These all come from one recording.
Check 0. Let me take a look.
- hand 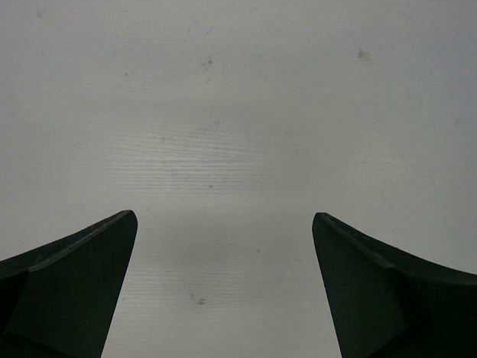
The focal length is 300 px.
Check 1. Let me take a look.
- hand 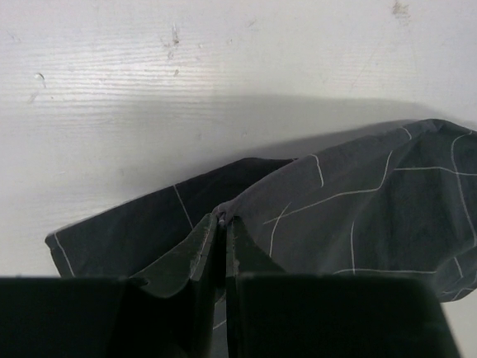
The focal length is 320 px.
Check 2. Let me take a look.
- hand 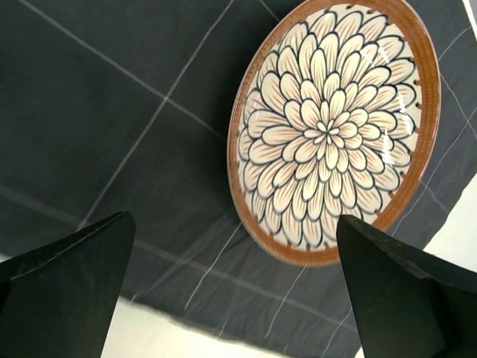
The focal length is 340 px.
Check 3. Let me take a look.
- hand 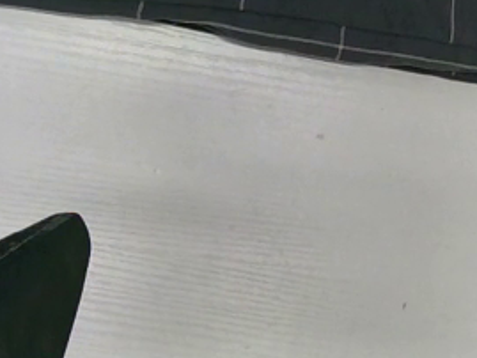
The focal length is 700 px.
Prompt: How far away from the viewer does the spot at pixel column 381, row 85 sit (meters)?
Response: Looks like 0.313 m.

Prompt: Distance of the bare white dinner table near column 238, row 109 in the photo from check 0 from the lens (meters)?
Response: About 0.348 m from the camera.

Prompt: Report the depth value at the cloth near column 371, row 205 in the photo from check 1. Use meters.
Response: About 0.272 m.

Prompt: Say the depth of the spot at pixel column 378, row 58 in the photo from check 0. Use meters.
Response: About 0.377 m.

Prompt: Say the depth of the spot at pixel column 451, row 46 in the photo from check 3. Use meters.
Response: Somewhere near 0.303 m.

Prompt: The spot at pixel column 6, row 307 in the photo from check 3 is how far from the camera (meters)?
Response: Approximately 0.117 m.

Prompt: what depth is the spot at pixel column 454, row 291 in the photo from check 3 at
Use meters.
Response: Maybe 0.331 m.

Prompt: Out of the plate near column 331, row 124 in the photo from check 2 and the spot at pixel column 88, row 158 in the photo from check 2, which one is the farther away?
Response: The more distant is the plate near column 331, row 124 in the photo from check 2.

